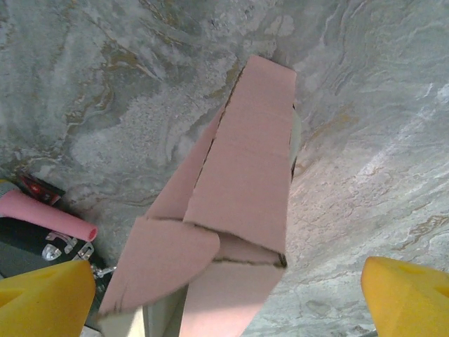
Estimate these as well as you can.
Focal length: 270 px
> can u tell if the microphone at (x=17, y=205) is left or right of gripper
Looks like left.
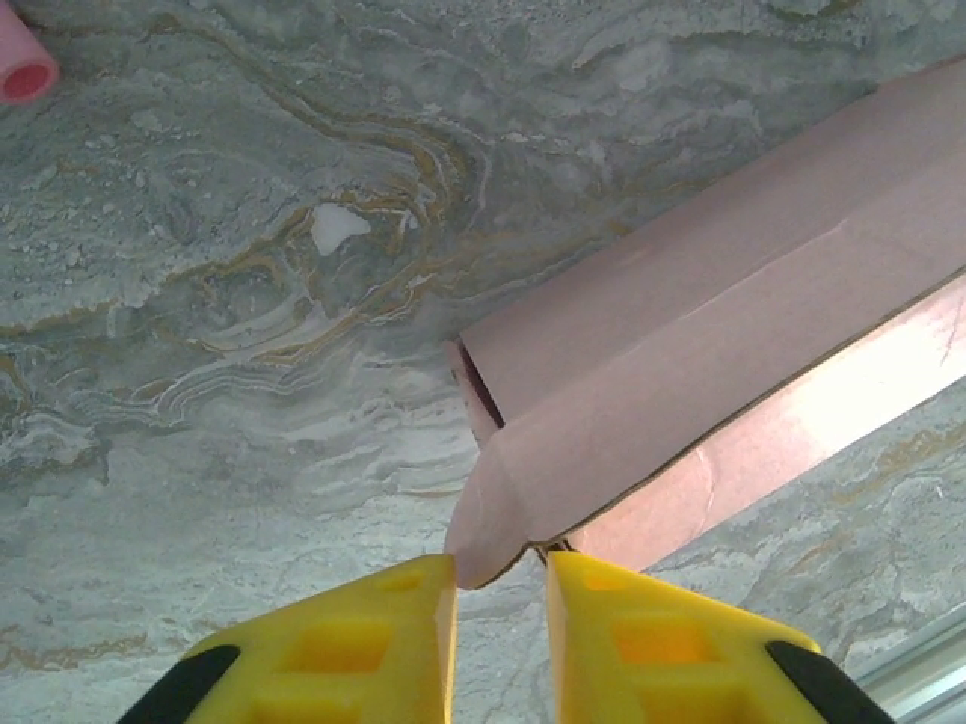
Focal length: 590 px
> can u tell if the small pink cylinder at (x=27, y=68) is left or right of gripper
Looks like left.
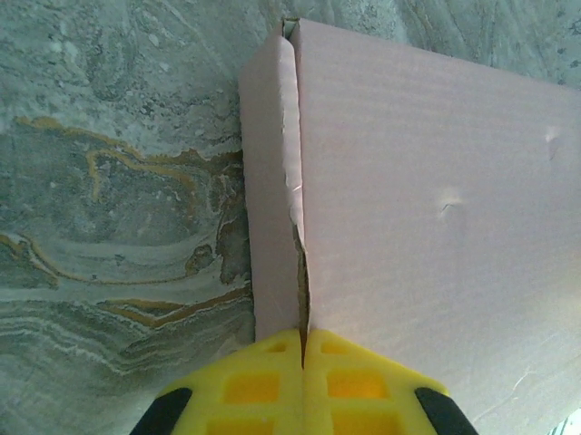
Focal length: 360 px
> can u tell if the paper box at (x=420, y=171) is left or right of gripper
Looks like right.
